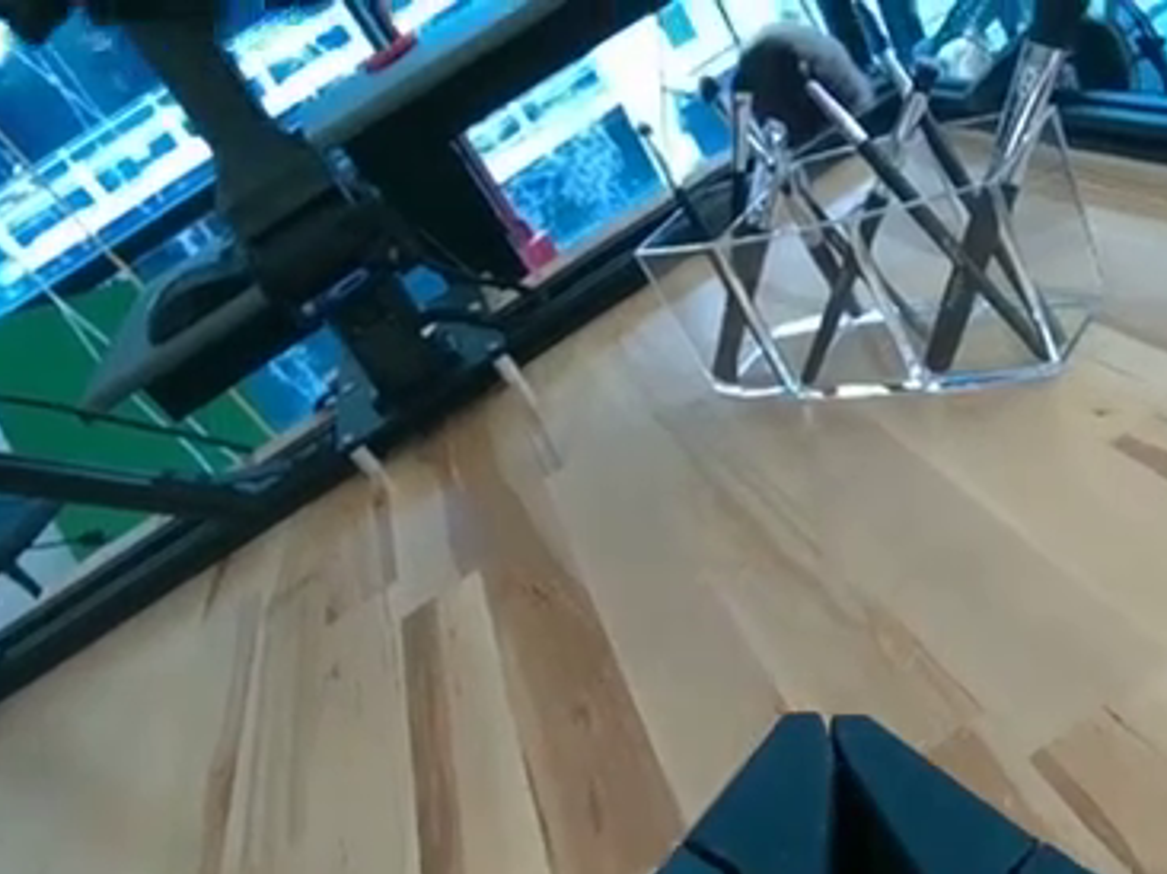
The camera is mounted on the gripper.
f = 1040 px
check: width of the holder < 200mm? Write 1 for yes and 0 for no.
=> 1
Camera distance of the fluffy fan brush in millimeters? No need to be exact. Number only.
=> 416
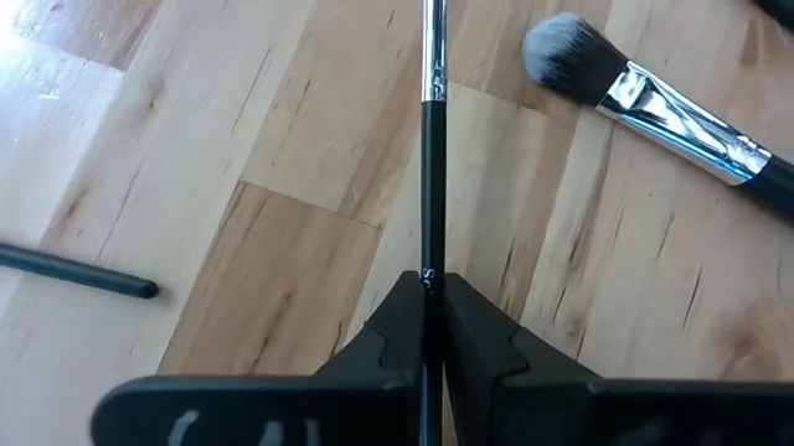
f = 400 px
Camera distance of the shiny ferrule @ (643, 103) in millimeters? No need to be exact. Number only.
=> 107
